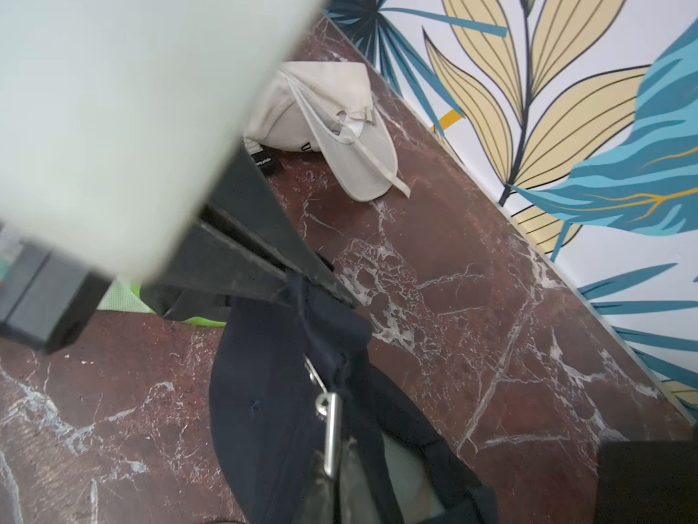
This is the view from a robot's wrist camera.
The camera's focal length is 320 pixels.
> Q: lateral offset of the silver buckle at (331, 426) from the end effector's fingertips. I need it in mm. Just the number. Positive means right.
-1
